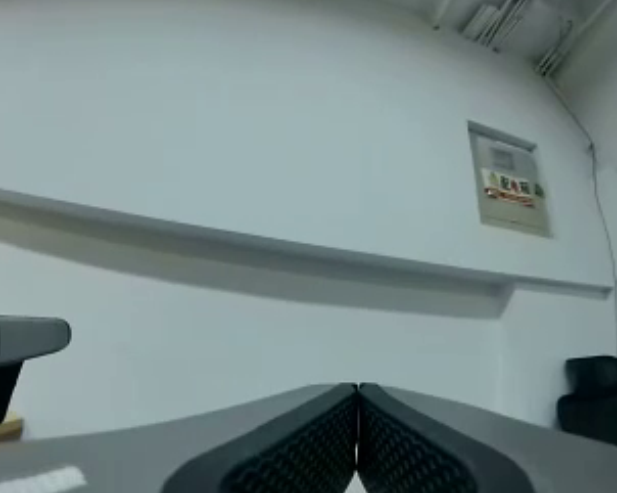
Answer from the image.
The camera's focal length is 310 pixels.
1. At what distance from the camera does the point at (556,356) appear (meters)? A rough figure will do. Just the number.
0.95
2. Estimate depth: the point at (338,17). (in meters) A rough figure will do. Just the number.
1.34
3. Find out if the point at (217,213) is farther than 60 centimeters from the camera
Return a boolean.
True
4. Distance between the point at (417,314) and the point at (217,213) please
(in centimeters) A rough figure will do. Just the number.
77
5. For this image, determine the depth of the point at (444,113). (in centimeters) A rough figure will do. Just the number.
121
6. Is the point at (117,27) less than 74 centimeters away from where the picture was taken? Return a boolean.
False
